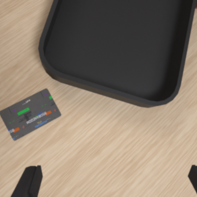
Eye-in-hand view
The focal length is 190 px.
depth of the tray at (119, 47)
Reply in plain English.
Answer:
Roughly 35.3 cm from the viewpoint.
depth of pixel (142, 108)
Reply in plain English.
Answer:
Roughly 34.9 cm from the viewpoint.
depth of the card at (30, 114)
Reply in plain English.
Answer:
Roughly 30.7 cm from the viewpoint.
